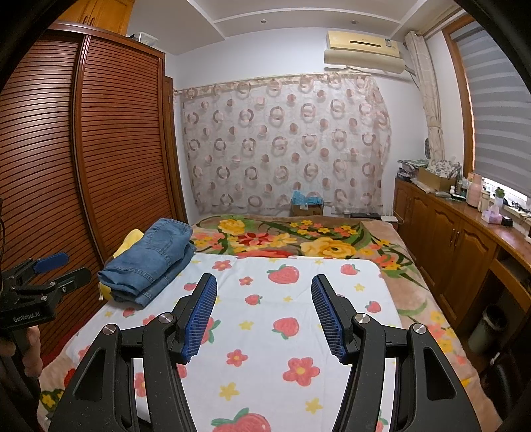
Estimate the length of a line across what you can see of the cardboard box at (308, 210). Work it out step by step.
Physical size ≈ 33.6 cm
Opposite edges: (291, 209), (322, 211)
Size in the image = √((322 - 291)² + (211 - 209)²) = 31 px
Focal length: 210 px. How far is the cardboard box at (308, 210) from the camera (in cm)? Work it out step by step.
Distance = focal length · physical size / size in the image = 210 · 33.6 / 31 = 227.6 cm
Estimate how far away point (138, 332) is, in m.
0.08
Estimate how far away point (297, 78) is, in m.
1.90
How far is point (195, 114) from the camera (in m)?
2.21
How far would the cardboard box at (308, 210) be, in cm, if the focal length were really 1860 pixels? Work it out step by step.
Distance = focal length · physical size / size in the image = 1860 · 33.6 / 31 = 2016.0 cm
